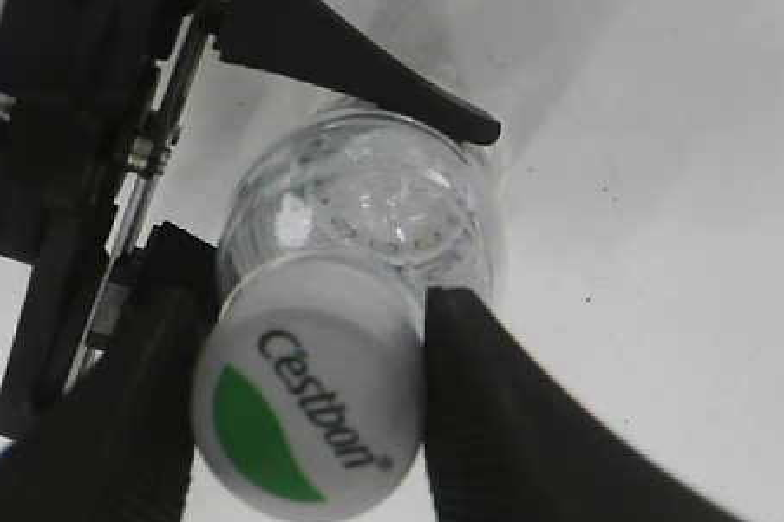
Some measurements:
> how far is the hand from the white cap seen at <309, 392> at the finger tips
It's 0.017 metres.
